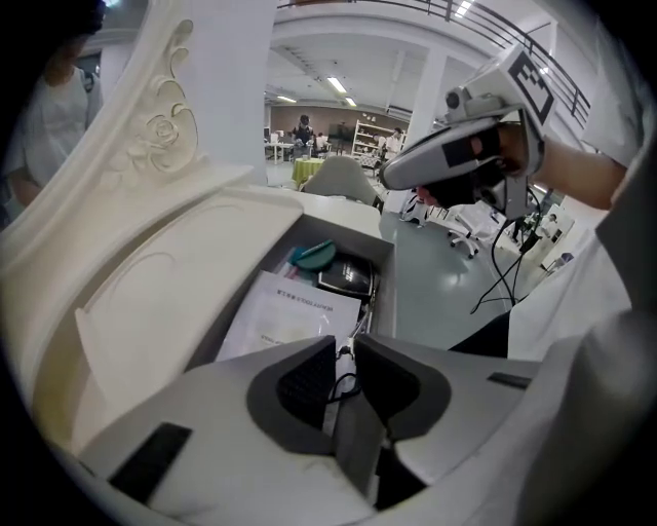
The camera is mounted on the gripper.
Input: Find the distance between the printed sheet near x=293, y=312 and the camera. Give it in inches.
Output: The printed sheet near x=293, y=312 sits about 5.4 in away.
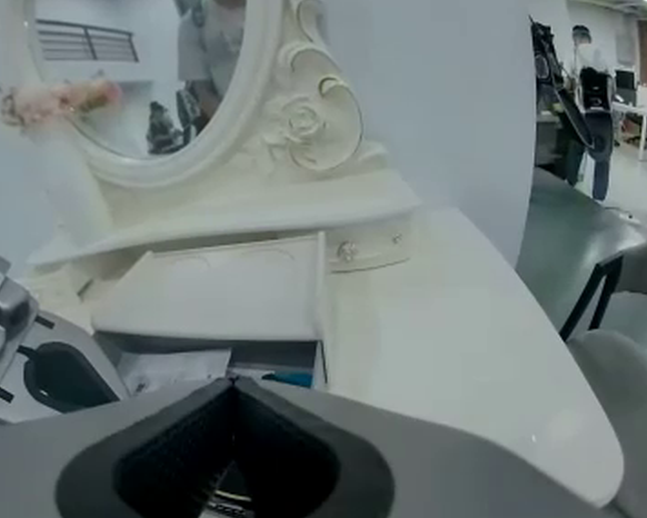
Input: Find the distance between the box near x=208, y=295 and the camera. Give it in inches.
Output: The box near x=208, y=295 sits about 9.8 in away.
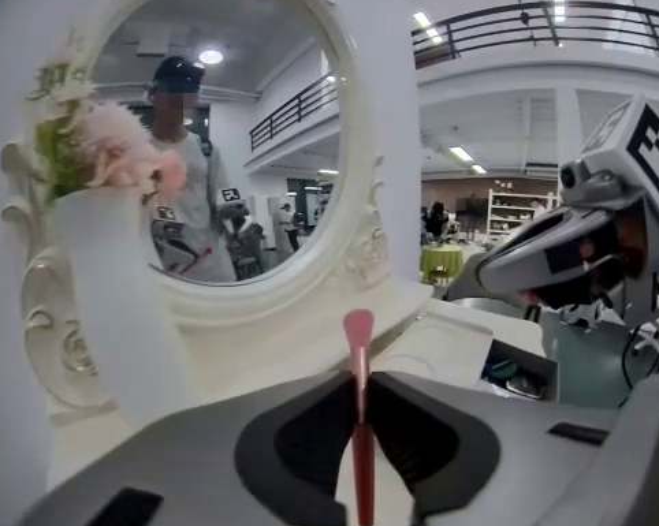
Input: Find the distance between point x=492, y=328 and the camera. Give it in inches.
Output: Point x=492, y=328 sits about 15.9 in away.
